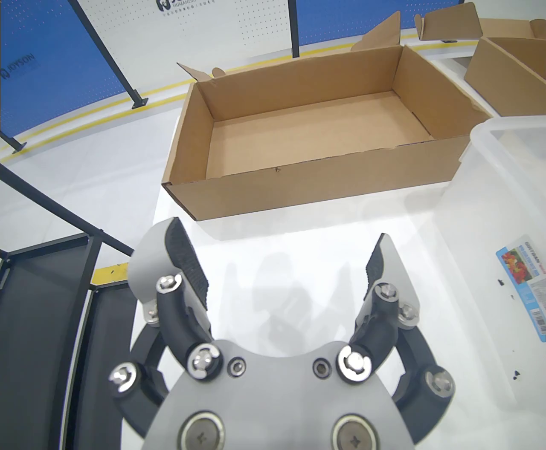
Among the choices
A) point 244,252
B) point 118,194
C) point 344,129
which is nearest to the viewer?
point 244,252

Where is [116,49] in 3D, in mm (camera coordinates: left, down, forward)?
(1102, -1279, 1364)

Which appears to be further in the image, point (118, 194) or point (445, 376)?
point (118, 194)

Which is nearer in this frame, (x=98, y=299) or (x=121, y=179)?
(x=98, y=299)

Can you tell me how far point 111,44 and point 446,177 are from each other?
2.119 m

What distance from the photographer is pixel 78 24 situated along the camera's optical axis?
1157mm

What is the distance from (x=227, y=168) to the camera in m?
0.283

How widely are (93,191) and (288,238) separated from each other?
4.859 ft

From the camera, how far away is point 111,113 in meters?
1.624

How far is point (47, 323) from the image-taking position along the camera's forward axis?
43.2 cm

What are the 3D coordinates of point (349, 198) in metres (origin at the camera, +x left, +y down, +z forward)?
(-0.095, -0.030, 0.235)

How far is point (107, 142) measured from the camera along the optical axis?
1472 mm

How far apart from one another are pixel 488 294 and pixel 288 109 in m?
0.344

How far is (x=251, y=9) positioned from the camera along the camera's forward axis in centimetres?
147.9

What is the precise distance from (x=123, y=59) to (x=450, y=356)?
88.11 inches

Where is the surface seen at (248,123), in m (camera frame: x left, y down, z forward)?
(0.031, -0.166, 0.333)

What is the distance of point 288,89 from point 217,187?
0.761 ft

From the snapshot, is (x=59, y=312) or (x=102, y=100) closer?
(x=59, y=312)

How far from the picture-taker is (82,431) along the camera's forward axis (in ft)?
1.740

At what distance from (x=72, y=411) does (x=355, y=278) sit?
3.124 ft

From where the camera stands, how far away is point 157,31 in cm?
140.6

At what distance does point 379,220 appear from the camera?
21.6 centimetres

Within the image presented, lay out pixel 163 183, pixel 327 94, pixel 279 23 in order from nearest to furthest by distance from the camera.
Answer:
pixel 163 183, pixel 327 94, pixel 279 23
